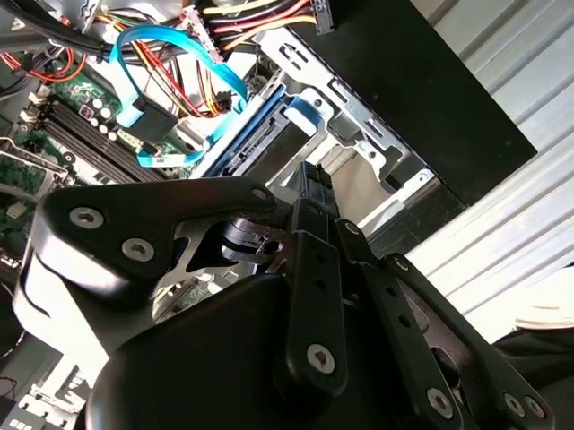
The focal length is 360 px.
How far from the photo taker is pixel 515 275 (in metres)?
0.393

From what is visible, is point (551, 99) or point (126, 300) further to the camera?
point (551, 99)

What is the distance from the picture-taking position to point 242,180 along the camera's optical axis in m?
0.118

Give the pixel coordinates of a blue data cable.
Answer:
(169, 34)

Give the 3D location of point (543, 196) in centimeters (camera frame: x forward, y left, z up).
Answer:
(34.6, -25.4, 1.7)

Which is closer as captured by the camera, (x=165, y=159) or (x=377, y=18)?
(x=377, y=18)

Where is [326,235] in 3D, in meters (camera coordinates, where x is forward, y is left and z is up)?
(0.119, -0.014, -0.007)

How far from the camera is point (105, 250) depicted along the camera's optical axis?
7.1 centimetres

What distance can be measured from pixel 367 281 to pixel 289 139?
0.316ft

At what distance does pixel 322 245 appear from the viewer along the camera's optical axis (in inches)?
3.98

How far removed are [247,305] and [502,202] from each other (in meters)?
0.356

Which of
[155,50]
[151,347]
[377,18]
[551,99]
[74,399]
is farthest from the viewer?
[74,399]

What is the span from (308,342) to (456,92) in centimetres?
11.9

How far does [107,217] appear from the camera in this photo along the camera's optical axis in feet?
0.256

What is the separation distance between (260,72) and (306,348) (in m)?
0.246

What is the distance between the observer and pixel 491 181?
6.11 inches

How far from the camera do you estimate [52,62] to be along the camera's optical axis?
28.3 cm

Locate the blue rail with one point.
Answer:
[262,112]

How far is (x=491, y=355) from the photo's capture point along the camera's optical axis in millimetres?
93
